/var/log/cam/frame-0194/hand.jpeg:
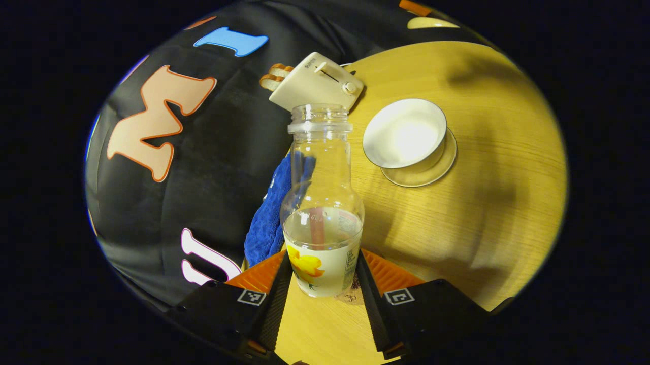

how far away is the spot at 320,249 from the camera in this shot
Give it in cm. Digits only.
9

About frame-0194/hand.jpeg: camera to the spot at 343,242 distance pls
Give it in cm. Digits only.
9

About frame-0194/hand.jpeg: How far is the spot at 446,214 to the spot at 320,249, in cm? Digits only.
13

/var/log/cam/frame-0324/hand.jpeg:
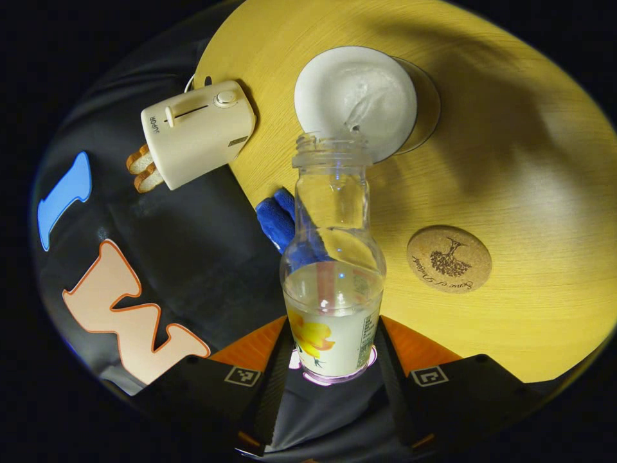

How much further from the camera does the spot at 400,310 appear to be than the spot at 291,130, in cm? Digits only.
6

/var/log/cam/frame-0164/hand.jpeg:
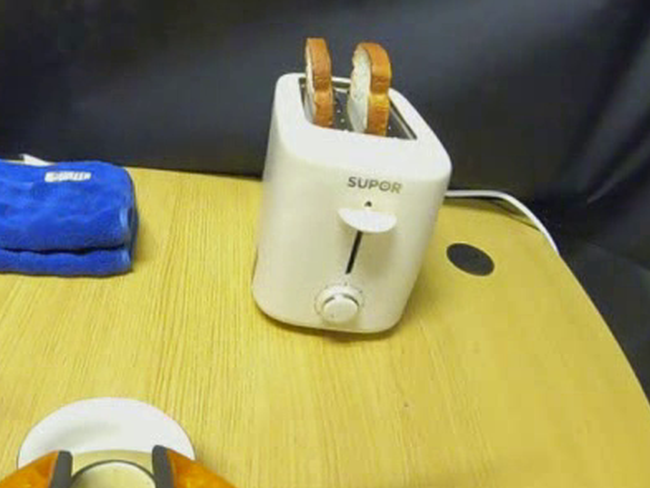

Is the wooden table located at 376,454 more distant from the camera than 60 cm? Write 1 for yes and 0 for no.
0

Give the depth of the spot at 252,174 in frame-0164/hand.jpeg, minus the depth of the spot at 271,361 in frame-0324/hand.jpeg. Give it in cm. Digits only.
55

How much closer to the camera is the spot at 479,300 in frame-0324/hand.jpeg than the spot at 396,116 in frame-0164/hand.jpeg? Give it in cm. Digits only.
29

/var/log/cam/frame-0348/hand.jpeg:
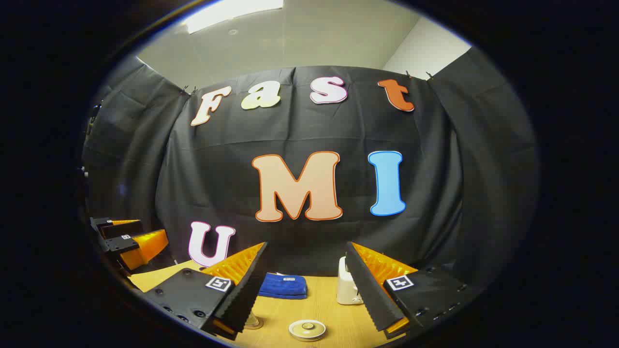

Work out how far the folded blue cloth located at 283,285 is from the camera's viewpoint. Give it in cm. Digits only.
46

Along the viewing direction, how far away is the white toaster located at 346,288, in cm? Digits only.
34

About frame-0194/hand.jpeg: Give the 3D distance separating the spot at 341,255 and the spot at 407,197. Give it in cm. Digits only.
12

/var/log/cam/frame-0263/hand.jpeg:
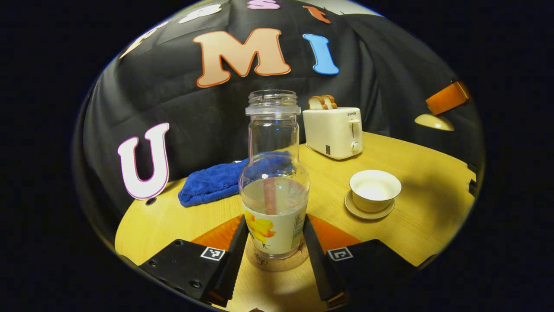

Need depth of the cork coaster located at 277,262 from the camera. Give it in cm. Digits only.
12

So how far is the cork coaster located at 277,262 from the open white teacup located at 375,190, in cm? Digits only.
21

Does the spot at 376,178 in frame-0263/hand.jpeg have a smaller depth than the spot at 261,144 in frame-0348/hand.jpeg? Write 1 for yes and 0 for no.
1

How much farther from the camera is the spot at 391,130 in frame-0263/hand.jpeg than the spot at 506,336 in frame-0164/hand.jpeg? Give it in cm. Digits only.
11

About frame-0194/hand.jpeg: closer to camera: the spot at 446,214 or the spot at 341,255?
spot at 341,255

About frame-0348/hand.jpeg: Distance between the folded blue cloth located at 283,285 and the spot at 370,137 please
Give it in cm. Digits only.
82

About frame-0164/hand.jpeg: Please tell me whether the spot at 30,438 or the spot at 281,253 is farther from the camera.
spot at 281,253

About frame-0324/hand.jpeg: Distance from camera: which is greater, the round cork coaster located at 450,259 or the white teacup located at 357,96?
round cork coaster

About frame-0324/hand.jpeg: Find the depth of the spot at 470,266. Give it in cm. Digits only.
15

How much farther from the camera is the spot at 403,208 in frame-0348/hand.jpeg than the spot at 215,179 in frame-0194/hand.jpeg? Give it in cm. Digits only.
19

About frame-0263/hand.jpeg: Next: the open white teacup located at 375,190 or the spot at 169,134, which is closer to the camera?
open white teacup located at 375,190

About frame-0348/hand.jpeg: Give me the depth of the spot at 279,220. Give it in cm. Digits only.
64

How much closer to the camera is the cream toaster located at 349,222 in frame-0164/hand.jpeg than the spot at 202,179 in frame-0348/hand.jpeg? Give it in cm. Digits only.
34

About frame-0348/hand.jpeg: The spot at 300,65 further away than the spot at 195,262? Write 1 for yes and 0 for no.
1

